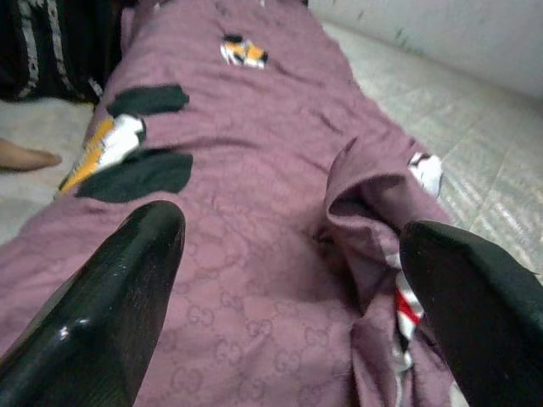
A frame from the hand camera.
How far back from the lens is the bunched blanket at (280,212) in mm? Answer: About 318 mm
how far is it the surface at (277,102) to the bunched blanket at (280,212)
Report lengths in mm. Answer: About 259 mm
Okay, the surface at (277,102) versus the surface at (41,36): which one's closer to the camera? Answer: The surface at (277,102)
